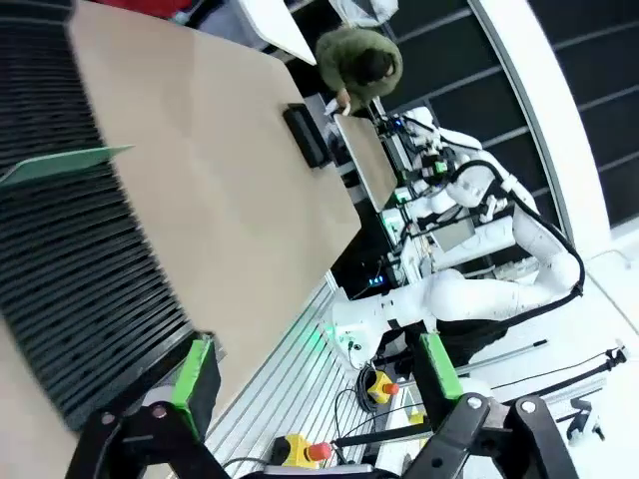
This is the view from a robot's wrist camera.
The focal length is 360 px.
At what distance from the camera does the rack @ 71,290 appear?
9.8 inches or so.

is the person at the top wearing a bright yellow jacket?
no, it's dark green

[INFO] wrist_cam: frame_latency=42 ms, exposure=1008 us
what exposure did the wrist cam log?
1008 us

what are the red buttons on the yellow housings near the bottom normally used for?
They're emergency stops, for halting the machine quickly.

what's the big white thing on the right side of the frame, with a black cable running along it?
a robot arm

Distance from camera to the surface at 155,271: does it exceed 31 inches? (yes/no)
No

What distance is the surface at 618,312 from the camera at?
About 112.5 inches.

